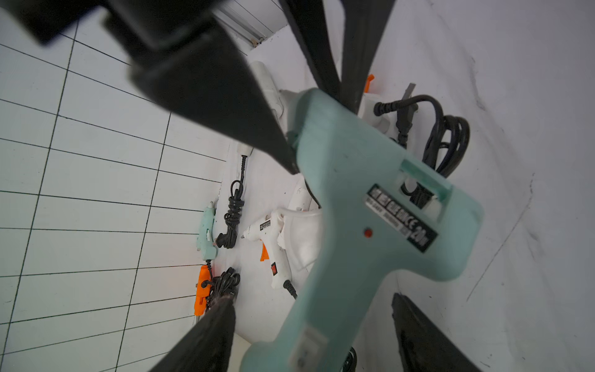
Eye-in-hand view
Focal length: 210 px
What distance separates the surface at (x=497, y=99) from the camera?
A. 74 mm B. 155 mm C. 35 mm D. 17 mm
B.

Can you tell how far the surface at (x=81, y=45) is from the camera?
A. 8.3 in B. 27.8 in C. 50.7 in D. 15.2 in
D.

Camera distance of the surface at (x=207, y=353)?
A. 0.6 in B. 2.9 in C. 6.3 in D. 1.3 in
B.

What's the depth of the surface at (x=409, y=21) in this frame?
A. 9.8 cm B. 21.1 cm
B.

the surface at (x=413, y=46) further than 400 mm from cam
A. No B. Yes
A.

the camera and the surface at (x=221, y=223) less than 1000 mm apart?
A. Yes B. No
A.

